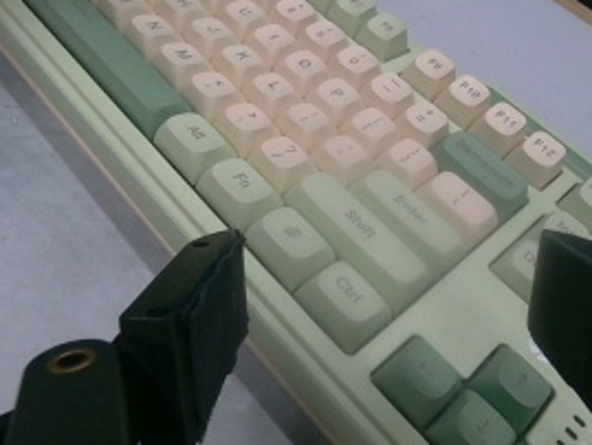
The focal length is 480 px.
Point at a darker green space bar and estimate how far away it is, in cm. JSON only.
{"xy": [113, 62], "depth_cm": 16.0}
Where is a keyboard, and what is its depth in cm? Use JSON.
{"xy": [278, 122], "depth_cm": 16.8}
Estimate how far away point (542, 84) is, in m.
0.296
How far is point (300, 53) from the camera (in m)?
0.186
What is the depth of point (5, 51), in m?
0.183
